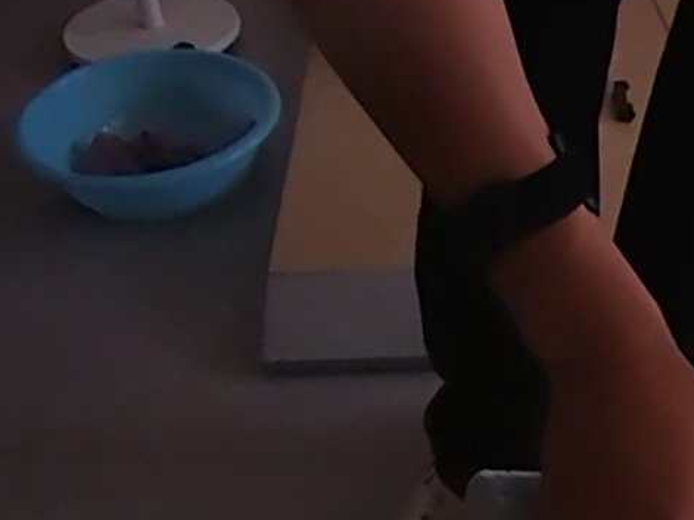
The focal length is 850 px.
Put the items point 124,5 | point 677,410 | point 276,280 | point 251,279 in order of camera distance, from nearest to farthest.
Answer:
1. point 677,410
2. point 276,280
3. point 251,279
4. point 124,5

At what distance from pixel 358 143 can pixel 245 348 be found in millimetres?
306

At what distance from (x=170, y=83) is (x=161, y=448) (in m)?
0.51

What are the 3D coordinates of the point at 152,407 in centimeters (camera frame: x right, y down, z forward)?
(-23.1, 18.0, 108.3)

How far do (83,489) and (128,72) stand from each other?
1.871ft

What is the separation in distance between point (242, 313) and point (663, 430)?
0.85 meters

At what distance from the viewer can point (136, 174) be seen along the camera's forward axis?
3.779 feet

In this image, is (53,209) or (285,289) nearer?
(285,289)

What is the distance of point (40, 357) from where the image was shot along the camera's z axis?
3.318ft

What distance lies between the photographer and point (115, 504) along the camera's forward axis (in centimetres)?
105.8

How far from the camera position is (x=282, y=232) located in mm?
1031

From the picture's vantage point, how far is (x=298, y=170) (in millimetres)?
1081

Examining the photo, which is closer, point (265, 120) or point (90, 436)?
point (90, 436)

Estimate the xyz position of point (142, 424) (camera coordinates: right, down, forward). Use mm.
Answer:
(-241, 199, 1075)

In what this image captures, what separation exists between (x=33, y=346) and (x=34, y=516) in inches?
7.63

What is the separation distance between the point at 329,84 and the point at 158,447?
0.50 m

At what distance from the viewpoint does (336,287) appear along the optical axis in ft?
3.51

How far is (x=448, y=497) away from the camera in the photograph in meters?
0.75

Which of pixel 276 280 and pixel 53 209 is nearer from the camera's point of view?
pixel 276 280

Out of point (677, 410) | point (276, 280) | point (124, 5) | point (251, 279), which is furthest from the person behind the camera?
point (124, 5)

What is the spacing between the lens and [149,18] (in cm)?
149.8

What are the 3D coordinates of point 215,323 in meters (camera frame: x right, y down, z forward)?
(-0.161, 0.080, 1.113)

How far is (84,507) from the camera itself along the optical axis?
41.25 inches
